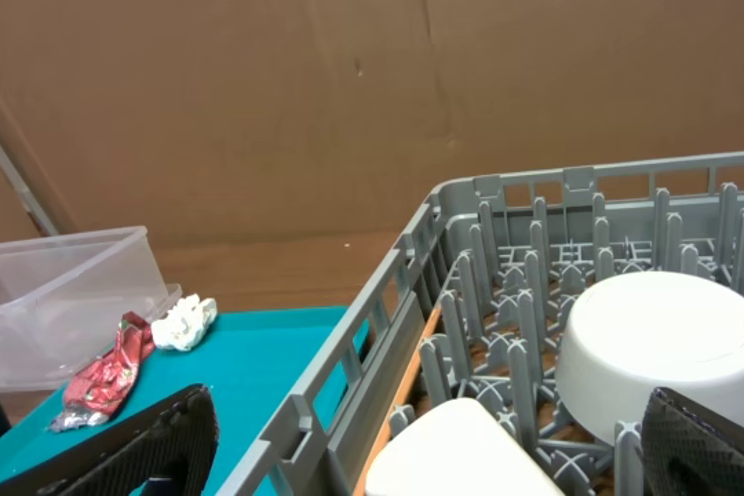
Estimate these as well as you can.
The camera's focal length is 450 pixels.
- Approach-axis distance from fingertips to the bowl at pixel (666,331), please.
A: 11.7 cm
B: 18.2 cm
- A
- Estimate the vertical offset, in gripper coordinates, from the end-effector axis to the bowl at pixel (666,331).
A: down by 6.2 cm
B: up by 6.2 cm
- A
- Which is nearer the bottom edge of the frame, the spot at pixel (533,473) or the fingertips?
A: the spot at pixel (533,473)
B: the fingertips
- A
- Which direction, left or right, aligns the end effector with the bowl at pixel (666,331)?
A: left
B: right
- B
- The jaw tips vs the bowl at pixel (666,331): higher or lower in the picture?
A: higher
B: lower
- B
